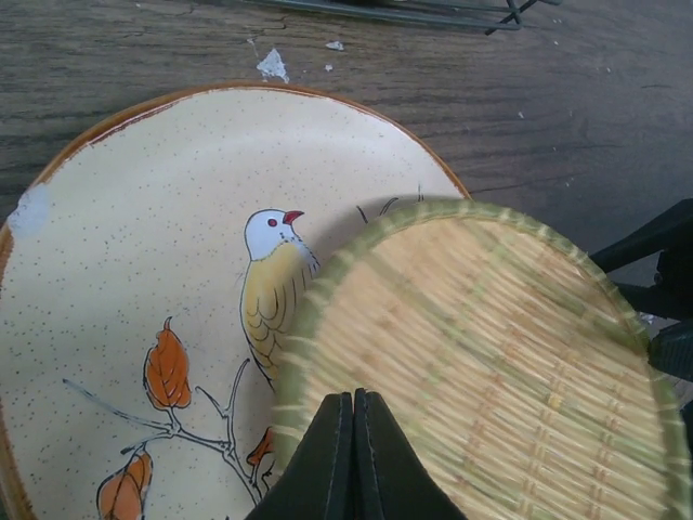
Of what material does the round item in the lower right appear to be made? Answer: It appears to be made of woven bamboo or a similar plant fiber.
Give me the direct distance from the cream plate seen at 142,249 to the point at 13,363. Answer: I'd say 47mm.
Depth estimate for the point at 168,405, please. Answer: 136mm, roughly.
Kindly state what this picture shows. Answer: The picture shows a robot gripper above a decorated plate that is partly covered by a round woven item on a dark wood-grain surface.
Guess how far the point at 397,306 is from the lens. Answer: The depth is 170mm.
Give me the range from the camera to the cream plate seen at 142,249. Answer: Depth: 140mm.
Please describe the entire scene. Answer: A speckled cream plate with a brown rim, decorated with a bird and a branch bearing orange leaves, rests on a dark wood-grain surface. A round woven item covers part of the plate and is held at the right by a black clamp-like device. Dark gripper fingers extend from the bottom edge, and part of a dark wire object is visible at the top.
